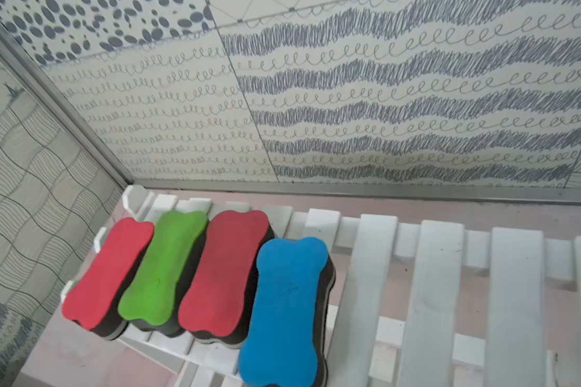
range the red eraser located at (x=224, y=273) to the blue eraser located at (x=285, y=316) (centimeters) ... 4.2
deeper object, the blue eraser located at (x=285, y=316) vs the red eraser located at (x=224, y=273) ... red eraser
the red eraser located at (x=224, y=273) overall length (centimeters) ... 7.1
